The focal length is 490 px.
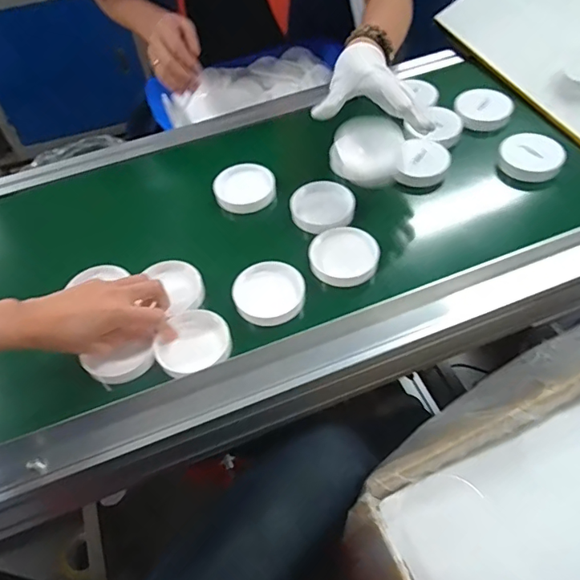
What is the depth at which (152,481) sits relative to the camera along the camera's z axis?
1175mm

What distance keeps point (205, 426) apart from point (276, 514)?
0.12 m

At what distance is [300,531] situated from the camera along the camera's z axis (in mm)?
484

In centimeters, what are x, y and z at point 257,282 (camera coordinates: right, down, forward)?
(-3.6, -0.7, 55.3)

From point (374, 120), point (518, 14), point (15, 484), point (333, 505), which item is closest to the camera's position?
point (15, 484)

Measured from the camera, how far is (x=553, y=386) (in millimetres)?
425

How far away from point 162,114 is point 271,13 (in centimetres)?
25.9

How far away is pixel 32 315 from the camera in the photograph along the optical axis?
0.47 meters

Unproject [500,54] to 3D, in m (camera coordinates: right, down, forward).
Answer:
(0.342, -0.379, 0.802)

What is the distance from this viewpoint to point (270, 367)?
0.49 metres

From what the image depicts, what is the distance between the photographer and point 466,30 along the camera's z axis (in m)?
0.86

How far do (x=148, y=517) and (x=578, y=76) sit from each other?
1.21 metres

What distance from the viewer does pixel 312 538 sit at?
0.49 meters

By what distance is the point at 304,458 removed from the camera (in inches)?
20.16

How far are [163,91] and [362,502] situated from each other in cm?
79.2

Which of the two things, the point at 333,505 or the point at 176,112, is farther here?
the point at 176,112

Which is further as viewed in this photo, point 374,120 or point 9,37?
point 9,37

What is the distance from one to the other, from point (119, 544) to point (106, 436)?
82.6cm

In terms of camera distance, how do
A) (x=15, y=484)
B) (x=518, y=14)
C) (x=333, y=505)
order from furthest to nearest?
(x=518, y=14)
(x=333, y=505)
(x=15, y=484)

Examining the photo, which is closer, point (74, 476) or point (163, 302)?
point (74, 476)

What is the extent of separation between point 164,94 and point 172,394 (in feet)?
2.08

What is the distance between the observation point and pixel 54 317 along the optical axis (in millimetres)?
474

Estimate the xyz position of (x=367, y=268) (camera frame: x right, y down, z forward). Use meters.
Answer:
(0.088, -0.024, 0.551)
